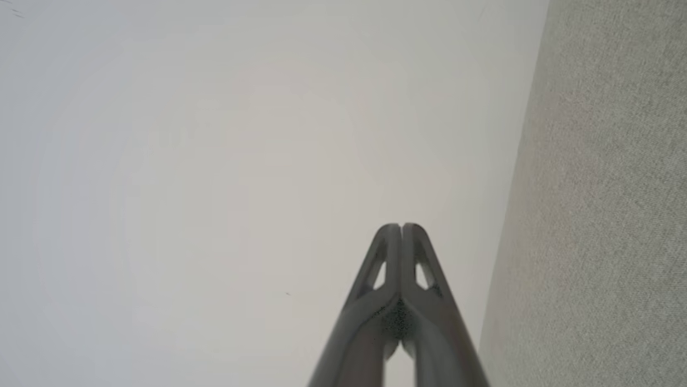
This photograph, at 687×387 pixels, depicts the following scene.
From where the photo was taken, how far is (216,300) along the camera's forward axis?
70.8 centimetres

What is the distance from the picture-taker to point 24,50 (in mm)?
528

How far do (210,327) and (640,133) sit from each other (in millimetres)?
709

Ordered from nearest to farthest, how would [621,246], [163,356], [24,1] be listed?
[621,246]
[24,1]
[163,356]

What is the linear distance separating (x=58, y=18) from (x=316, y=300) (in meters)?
0.520

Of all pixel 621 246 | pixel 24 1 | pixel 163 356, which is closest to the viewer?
pixel 621 246

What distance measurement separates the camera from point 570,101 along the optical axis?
25.5cm

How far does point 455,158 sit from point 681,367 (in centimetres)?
44.4

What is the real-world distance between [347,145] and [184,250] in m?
0.300

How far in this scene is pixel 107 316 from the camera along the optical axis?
2.372ft

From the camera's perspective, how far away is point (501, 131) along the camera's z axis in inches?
22.46

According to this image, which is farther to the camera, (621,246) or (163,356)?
(163,356)

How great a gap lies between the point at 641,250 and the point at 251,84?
19.00 inches

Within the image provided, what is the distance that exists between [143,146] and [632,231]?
578 millimetres

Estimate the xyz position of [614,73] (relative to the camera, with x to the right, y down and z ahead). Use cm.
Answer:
(14.7, -6.5, 20.3)

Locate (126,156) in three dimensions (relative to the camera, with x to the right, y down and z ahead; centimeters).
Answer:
(-29.2, -5.1, 59.4)

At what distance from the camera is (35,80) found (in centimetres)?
54.6

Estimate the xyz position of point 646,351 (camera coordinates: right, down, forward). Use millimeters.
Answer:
(143, 76, 181)

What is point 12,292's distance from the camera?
70.1cm

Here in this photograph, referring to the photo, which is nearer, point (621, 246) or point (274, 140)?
point (621, 246)

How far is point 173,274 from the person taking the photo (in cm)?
68.3

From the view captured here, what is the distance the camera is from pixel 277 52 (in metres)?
0.528

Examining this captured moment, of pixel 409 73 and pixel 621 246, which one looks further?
pixel 409 73
